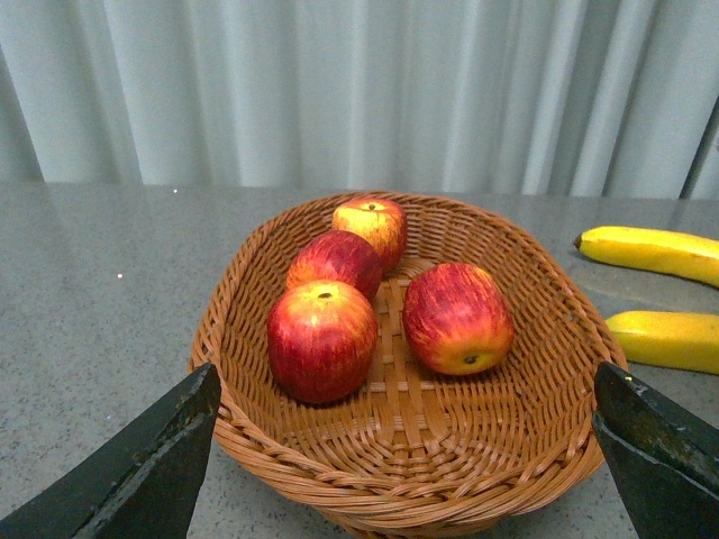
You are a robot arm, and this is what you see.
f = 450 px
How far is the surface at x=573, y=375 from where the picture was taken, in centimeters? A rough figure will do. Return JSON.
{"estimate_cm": 25}

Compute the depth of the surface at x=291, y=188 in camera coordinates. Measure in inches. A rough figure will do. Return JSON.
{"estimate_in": 28}

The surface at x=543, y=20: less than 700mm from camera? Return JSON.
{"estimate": true}

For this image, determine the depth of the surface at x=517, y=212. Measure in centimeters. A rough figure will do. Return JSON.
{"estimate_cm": 61}

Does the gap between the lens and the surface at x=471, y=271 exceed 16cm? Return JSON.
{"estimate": true}

